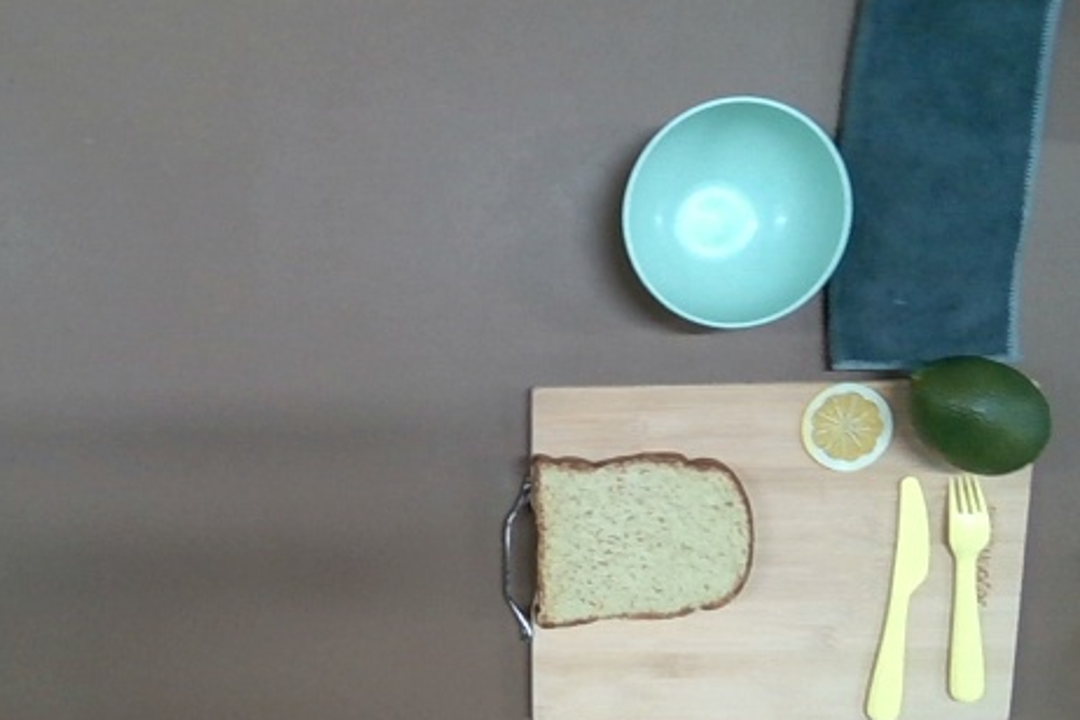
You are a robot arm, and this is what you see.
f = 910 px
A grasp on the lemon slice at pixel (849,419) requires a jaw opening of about 2.3 inches.
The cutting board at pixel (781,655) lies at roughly 24.3 inches from the camera.
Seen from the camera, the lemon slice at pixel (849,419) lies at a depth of 23.2 inches.
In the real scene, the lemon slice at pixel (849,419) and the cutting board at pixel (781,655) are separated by 6.6 inches, point to point.
